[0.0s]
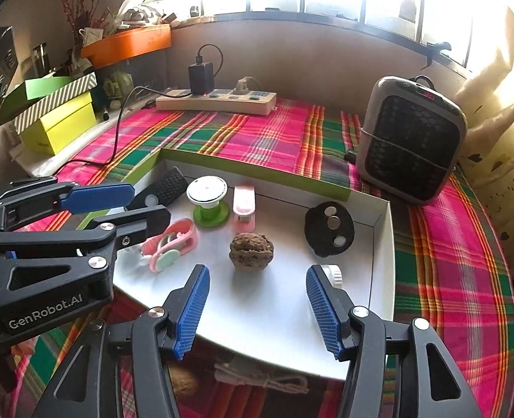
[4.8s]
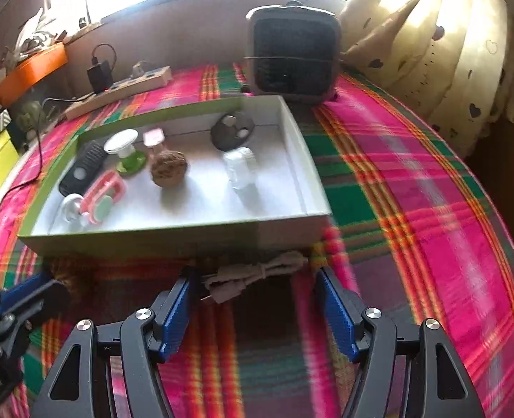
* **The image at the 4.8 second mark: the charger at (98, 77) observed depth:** 30 cm
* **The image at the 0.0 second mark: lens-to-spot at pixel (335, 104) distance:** 45 cm
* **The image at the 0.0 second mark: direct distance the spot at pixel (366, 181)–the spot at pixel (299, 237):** 13 cm
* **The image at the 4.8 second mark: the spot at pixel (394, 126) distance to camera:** 24 cm
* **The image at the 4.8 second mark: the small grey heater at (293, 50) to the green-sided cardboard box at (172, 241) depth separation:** 9 cm
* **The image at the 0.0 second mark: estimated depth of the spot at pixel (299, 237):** 18 cm
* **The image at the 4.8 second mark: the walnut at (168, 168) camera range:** 15 cm
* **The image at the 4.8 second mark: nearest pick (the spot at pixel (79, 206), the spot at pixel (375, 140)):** the spot at pixel (79, 206)
